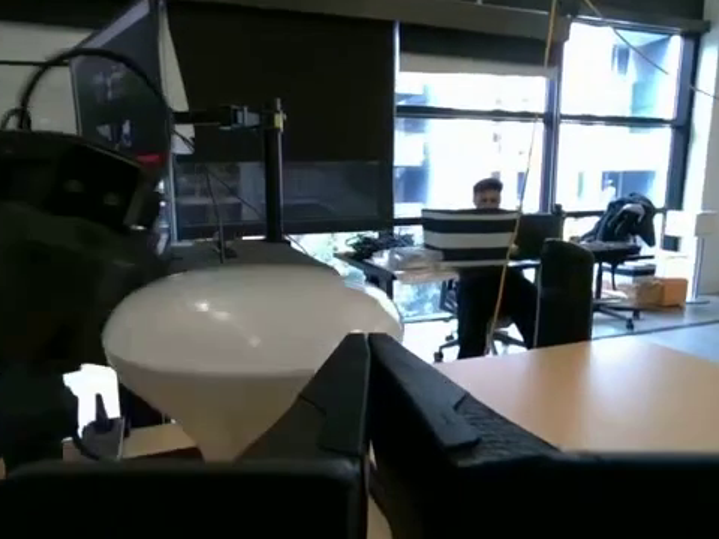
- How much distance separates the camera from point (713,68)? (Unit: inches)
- 167 inches
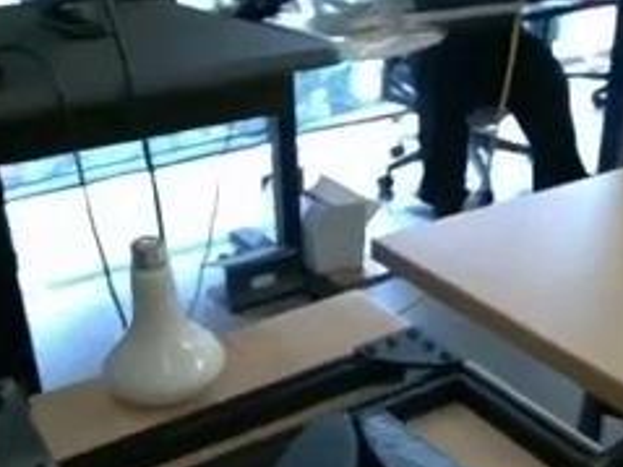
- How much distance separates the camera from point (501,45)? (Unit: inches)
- 96 inches
